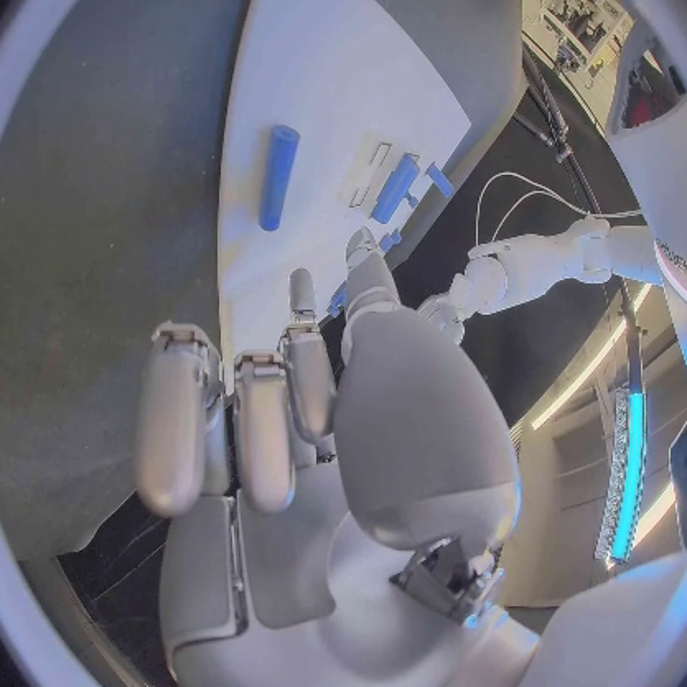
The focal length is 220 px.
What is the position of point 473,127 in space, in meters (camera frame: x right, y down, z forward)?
(0.234, -0.311, 0.284)

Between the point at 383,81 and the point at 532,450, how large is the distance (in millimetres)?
2755

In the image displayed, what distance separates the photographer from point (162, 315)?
121 millimetres

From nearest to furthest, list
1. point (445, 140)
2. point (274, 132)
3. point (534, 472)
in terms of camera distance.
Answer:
point (274, 132)
point (445, 140)
point (534, 472)

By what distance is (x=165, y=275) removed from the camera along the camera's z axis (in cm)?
10.5

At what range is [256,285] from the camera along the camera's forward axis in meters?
0.186

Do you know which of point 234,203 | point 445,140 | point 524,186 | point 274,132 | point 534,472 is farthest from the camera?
point 534,472

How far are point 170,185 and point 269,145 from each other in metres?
0.052

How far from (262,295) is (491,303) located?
1.214ft

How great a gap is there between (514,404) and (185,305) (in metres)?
1.368

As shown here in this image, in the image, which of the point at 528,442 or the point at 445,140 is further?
the point at 528,442

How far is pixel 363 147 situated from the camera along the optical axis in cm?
14.8

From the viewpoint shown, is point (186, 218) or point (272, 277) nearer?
point (186, 218)

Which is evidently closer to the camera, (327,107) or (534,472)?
(327,107)

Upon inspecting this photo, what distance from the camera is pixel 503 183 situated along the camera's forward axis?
558 millimetres

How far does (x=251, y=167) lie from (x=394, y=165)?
133 millimetres

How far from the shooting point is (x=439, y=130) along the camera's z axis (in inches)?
8.27

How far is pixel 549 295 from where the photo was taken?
0.687 metres

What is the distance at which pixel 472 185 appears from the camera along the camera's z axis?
61.8 centimetres

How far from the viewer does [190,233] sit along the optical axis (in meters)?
0.101

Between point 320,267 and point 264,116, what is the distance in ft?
0.620

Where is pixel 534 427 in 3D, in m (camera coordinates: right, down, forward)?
(2.020, 0.748, 1.789)

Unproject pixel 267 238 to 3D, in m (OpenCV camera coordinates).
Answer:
(-0.056, -0.062, 0.152)
